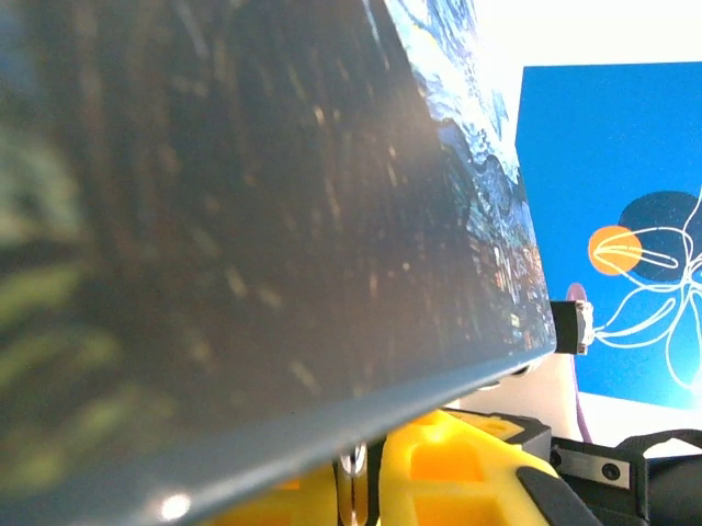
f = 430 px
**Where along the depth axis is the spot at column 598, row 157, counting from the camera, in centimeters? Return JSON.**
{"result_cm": 54.1}

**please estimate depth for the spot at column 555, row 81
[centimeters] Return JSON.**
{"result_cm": 55.0}

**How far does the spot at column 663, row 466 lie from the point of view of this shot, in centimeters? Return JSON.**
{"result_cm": 20.5}

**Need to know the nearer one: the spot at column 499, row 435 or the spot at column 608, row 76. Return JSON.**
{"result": "spot at column 499, row 435"}

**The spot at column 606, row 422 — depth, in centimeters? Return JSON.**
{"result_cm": 55.5}

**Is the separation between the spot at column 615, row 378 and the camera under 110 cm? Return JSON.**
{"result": true}

